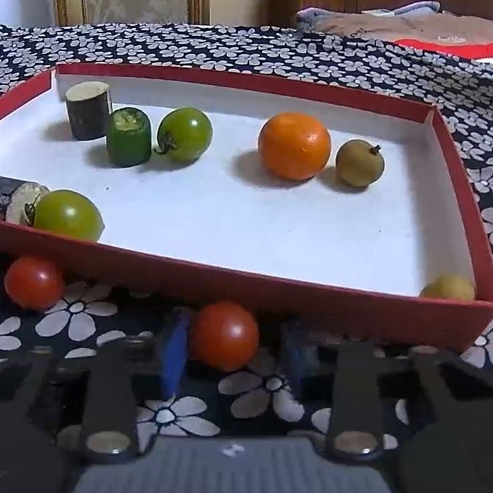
Judging by the image, how wide do you think the small orange at (295, 145) is? (Unit: meters) Roughly is fine. Leave out the unit. 0.04
Checking: how far is the red tray from my camera right now? (Unit: meters) Roughly is fine. Leave out the unit. 0.20
what depth is the small orange at (295, 145) at
(Unit: meters) Roughly is fine. Leave out the unit. 0.23
